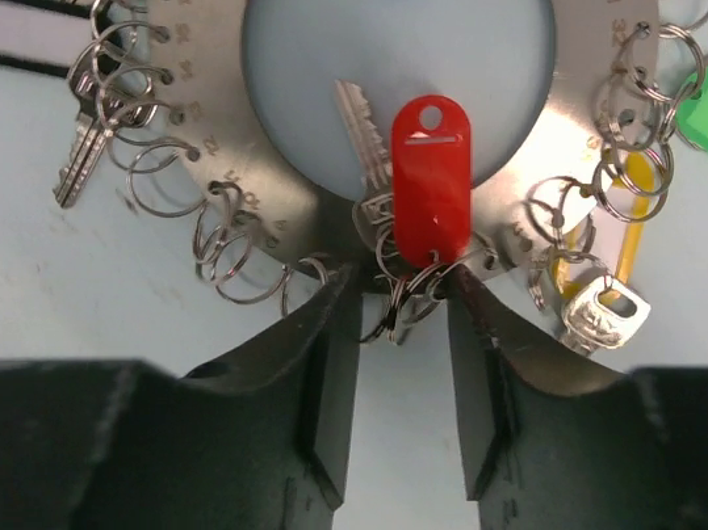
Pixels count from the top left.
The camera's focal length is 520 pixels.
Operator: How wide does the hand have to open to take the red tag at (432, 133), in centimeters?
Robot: 2.1 centimeters
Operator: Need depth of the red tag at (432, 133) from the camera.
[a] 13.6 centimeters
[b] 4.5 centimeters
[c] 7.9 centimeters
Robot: a
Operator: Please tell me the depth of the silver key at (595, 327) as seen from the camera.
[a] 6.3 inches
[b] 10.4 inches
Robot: a
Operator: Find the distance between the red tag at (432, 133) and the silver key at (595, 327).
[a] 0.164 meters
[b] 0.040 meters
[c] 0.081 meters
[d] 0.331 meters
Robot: c
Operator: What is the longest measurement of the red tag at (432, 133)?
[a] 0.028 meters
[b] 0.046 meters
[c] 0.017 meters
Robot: b
